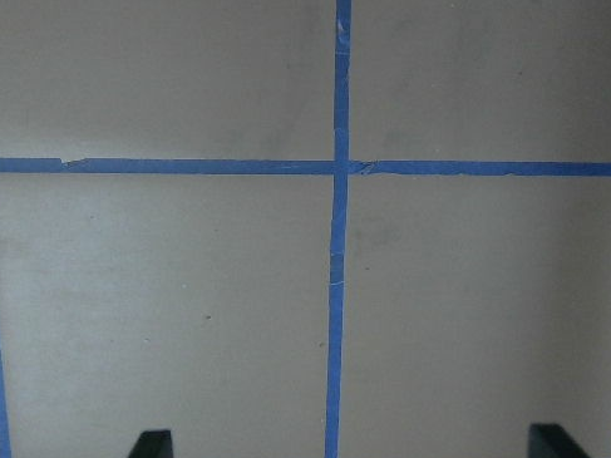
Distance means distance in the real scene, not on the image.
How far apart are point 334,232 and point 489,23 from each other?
0.602 ft

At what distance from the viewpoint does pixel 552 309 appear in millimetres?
455

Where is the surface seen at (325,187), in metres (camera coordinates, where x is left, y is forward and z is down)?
(-0.015, 0.425, -0.030)

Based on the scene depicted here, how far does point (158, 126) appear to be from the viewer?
1.337 ft

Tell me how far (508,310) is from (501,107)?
155 mm

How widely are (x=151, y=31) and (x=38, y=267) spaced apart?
0.611 ft

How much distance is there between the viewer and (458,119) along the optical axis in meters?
0.421

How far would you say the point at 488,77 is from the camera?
1.366 feet

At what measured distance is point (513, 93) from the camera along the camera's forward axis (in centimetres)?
42.0

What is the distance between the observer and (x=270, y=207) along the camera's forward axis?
0.425 meters

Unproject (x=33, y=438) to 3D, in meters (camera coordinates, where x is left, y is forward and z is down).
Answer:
(0.210, 0.448, 0.161)

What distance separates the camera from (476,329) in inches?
17.89

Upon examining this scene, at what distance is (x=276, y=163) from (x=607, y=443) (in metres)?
0.359

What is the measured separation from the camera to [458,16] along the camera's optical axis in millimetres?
407

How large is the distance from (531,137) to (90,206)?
1.056 ft

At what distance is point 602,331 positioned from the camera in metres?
0.462

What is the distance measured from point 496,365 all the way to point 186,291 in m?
0.249

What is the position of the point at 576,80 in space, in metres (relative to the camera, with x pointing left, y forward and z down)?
(-0.195, 0.421, -0.107)
